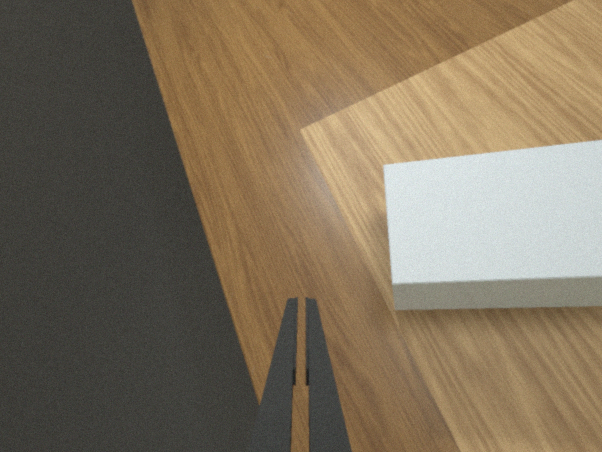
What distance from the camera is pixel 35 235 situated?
174.5 centimetres

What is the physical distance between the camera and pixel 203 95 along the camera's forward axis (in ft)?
1.579

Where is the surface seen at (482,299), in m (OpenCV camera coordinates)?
(0.132, 0.053, 0.252)

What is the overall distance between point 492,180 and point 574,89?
7.71 inches

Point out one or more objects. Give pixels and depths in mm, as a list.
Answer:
- box (531, 227): 221 mm

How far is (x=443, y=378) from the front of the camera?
26.3cm

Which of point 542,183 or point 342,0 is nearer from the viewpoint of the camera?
point 542,183

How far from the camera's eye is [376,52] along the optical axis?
1.417 feet

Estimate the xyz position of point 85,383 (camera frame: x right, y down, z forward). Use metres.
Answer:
(-0.801, 0.587, 1.326)

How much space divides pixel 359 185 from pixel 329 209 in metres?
0.039

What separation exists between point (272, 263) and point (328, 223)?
0.221ft

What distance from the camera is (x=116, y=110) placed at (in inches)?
79.75

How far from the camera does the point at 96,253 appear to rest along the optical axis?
5.222 ft

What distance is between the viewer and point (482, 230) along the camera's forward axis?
0.228 metres

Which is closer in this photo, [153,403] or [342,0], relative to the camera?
[342,0]

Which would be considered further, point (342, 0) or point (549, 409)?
point (342, 0)

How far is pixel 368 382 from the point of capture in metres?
0.275

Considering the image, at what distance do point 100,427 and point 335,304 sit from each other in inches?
52.65
